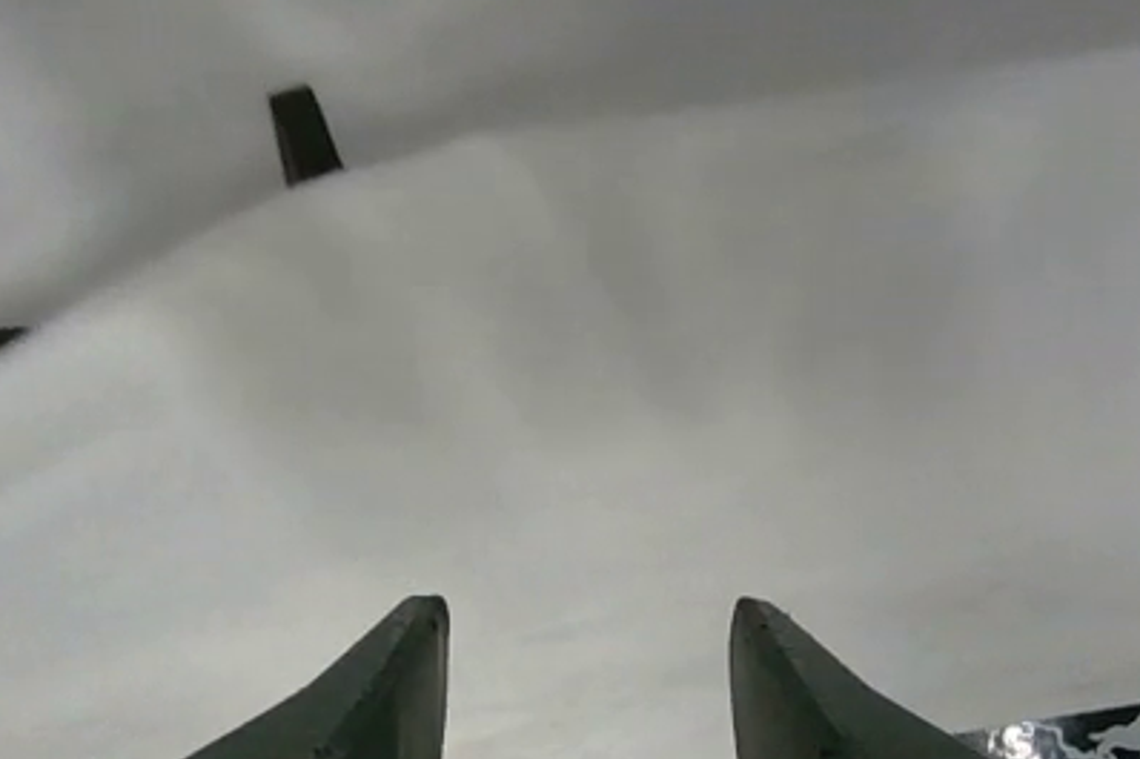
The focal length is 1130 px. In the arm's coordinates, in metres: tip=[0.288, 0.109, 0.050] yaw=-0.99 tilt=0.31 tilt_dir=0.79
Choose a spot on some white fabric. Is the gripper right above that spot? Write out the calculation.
White fabric: pixel (952, 239)
Where the gripper would land: (604, 467)
Gap right in the image ≈ 0.049 m
Gap up in the image ≈ 0.041 m
Image right, in the arm's axes = (cos(yaw), sin(yaw)) = (cos(-0.99), sin(-0.99)) = (0.549, -0.836)
Image up, in the arm's axes = (-sin(yaw), cos(yaw)) = (0.836, 0.549)
Move = gap right × image right + gap up × image up = 0.049 × (0.549, -0.836) + 0.041 × (0.836, 0.549) = (0.061, -0.018) m
Target = tip + move = (0.288, 0.109) + (0.061, -0.018) = (0.349, 0.091) m
Distance to move = √(0.061² + (-0.018)²) = 0.064 m
Lined up (within 0.02 m)? 0.064 ≥ 0.02, so no
